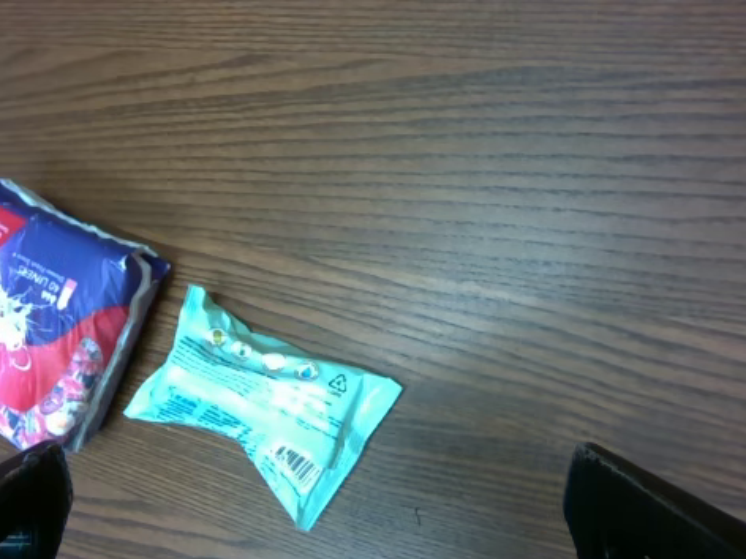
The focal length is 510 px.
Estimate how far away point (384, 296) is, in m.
0.28
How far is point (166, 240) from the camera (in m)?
0.32
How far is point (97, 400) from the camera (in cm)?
28.8
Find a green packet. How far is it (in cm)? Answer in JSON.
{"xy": [241, 386], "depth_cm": 26.4}
